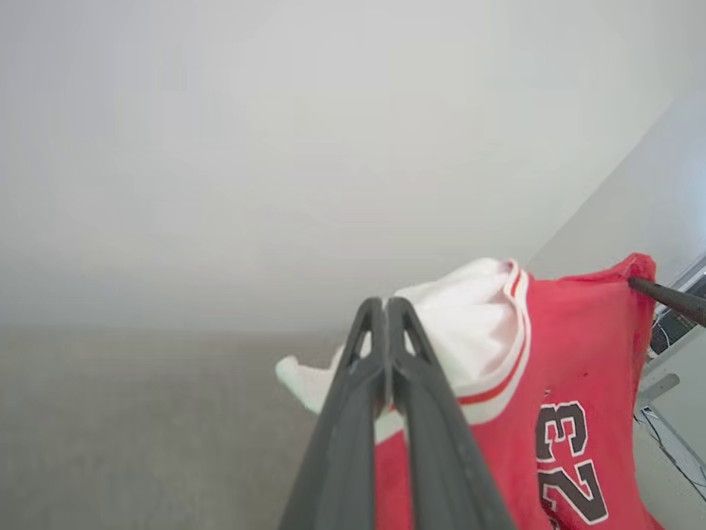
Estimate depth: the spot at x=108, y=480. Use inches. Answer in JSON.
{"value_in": 7.8}
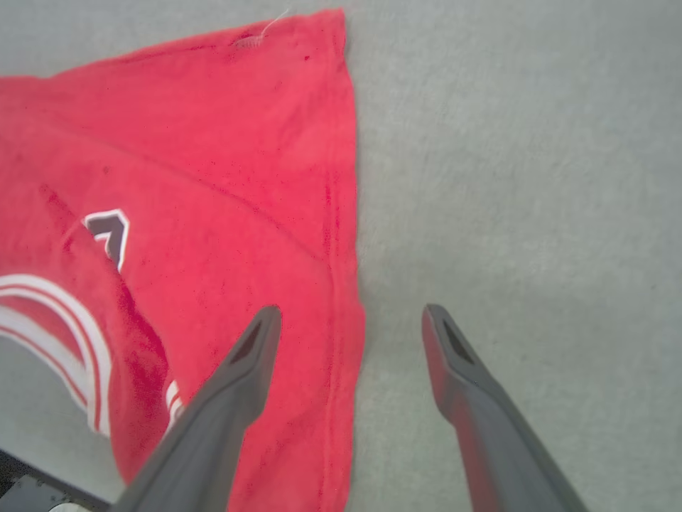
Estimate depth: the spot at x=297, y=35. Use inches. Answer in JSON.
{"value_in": 9.5}
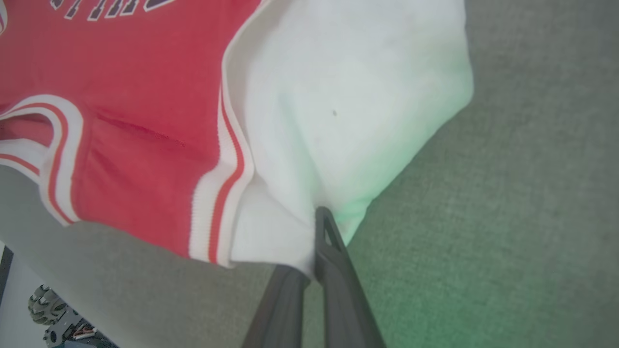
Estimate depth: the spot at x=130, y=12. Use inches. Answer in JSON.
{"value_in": 7.1}
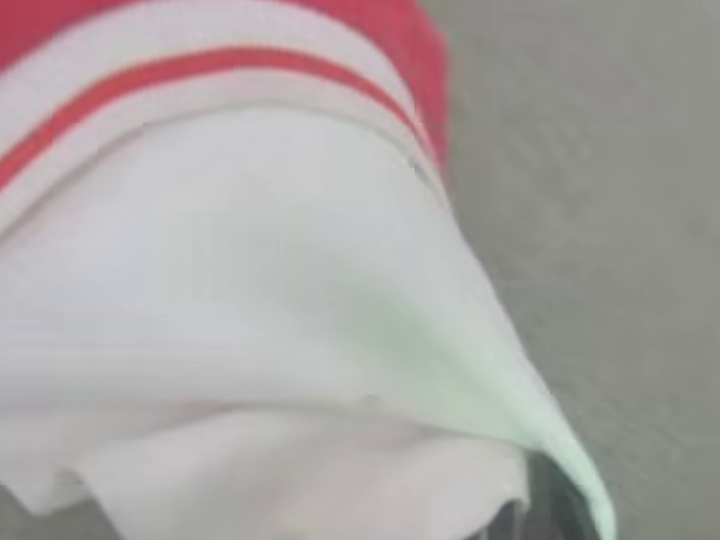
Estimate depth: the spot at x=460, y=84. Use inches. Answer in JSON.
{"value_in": 8.1}
